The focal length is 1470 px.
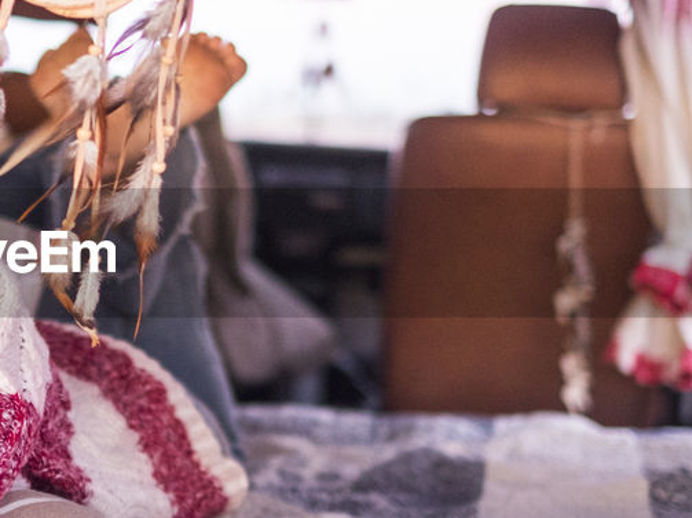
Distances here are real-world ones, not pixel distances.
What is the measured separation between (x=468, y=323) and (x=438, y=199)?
352mm

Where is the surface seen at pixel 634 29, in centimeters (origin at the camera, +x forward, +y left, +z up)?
(410, -77, 62)

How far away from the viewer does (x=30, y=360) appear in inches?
83.7

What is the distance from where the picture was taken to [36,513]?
202 cm

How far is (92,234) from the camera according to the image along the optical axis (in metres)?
1.69

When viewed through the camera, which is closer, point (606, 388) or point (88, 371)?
point (88, 371)

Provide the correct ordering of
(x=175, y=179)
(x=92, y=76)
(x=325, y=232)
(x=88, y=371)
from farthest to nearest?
(x=325, y=232), (x=175, y=179), (x=88, y=371), (x=92, y=76)

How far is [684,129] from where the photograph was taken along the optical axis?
12.9ft

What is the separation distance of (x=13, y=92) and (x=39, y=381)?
2.84ft

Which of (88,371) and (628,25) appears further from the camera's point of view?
(628,25)

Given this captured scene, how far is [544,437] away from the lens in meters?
3.52

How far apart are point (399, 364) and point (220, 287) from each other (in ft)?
2.43

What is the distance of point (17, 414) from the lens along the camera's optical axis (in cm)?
196

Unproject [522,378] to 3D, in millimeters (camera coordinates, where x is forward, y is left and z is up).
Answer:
(4115, -477, -329)

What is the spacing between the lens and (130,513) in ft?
7.91

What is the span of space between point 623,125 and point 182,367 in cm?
152

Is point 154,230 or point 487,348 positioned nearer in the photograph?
point 154,230

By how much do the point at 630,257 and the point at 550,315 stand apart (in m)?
0.26

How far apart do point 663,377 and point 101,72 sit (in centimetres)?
273

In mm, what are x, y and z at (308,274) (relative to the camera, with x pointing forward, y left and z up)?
(6008, 155, -62)

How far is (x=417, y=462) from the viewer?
3.25m

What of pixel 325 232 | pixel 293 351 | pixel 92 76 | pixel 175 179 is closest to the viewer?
pixel 92 76

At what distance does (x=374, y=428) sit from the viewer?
145 inches
